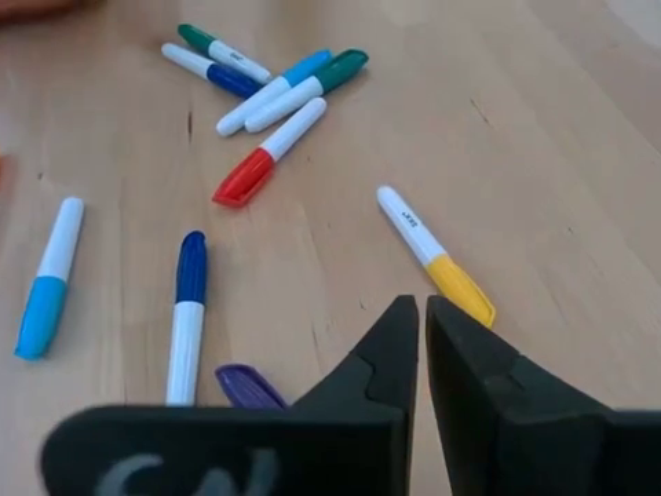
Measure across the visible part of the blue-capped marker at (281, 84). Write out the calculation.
Real size ≈ 8.8 cm
Endpoints: (218, 133), (328, 49)
Apparent size = √((328 - 218)² + (133 - 49)²) = 138 px
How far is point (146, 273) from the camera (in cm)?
21.8
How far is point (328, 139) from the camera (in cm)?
25.7
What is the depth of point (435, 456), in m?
0.169
